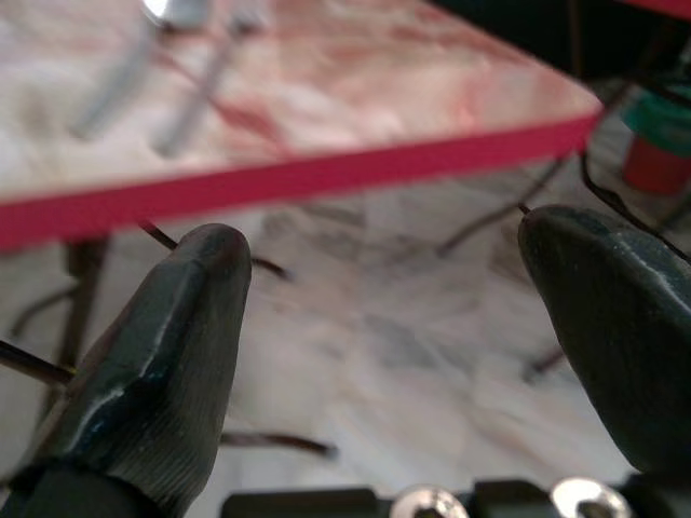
distance from camera to the spot at pixel (179, 277) (metres): 0.07
camera depth of the spot at pixel (211, 172) (metres): 0.15
sensor-to-spot at pixel (174, 148) distance (metres): 0.16
depth at the spot at pixel (640, 385) (metres): 0.07
depth at the spot at pixel (524, 381) (metres): 0.93
nearest pick (the spot at pixel (178, 202), the spot at pixel (305, 462)): spot at pixel (178, 202)
dist the spot at pixel (524, 381) to the spot at pixel (211, 172) (metres): 0.94
